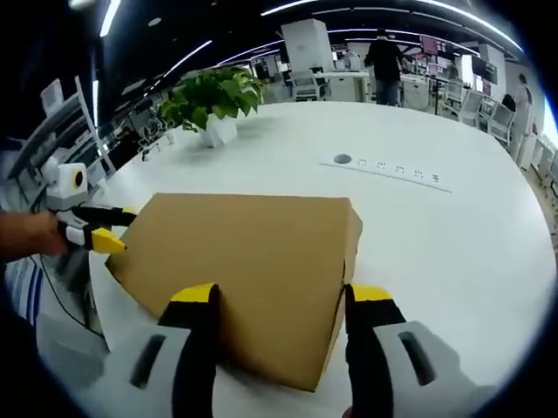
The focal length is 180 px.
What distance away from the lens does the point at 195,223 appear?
0.18 metres

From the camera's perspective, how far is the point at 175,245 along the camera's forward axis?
16.2 cm

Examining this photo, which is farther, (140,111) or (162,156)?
(140,111)

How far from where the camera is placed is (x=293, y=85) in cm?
282.3

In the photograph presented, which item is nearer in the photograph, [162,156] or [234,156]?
[234,156]

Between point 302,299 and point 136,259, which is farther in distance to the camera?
point 136,259

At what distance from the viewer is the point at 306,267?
0.12 metres

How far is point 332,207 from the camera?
0.505ft

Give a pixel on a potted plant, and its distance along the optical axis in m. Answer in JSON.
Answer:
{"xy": [211, 100], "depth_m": 0.480}

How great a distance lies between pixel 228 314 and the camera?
0.10m

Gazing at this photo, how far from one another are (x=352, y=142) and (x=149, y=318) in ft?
1.87

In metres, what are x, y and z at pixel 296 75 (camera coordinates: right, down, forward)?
(0.291, -2.323, 2.653)

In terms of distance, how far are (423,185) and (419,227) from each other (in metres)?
0.11

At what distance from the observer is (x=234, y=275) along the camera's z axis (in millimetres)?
124

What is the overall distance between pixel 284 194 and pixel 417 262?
0.801 ft

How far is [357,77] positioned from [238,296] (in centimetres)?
329.7

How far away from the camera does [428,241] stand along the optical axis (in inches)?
7.45

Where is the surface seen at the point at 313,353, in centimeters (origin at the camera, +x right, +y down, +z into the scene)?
(1.9, 8.2, 7.6)
